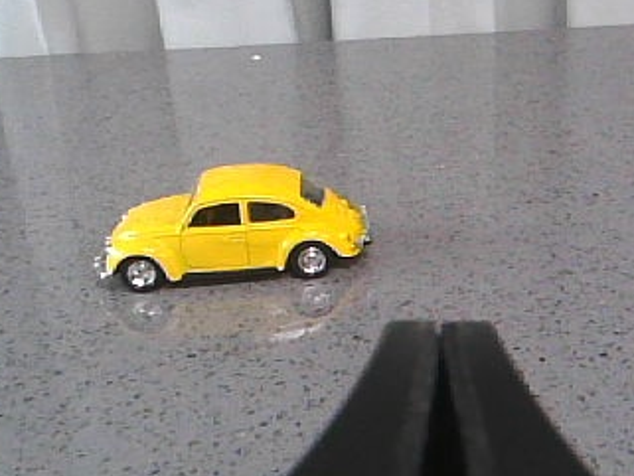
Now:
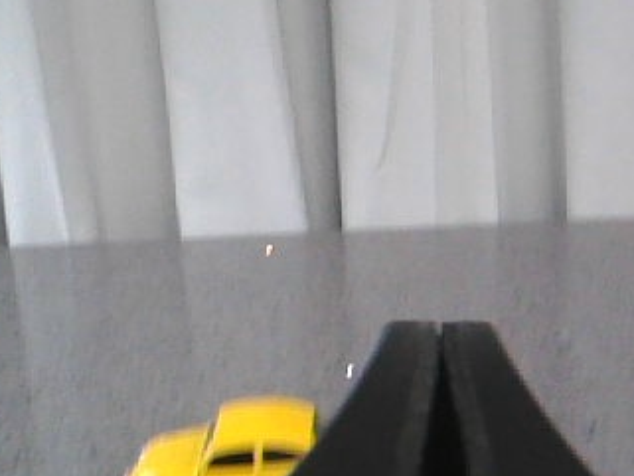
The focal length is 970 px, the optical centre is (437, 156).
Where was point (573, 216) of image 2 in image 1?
[575, 23]
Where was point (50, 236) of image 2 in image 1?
[28, 48]
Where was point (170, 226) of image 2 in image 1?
[154, 37]
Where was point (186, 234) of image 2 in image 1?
[170, 44]
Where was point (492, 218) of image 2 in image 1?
[490, 27]
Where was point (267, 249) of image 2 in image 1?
[255, 58]
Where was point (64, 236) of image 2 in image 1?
[43, 48]
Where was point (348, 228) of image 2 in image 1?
[339, 38]
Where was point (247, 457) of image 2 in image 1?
[232, 208]
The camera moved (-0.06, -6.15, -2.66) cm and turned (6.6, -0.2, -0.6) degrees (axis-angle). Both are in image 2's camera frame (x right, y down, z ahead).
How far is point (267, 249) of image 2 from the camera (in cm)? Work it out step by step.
Match in image 1: (255, 58)
Lens distortion: small
With the camera's turn undone = (255, 58) rotated by (-6.6, 0.2, 0.6) degrees = (260, 168)
Parallax in y = 168 - 249 = -81 px
Pixels from centre = 168 - 156 = 12 px
Depth = (focal length * move down - pixels from centre * move ahead) / parallax = (970 * (-6.15) - 12 * (-2.66)) / (-81) = (-5965.5 - (-31.92)) / (-81) = -5933.58 / (-81) = 73.3 cm
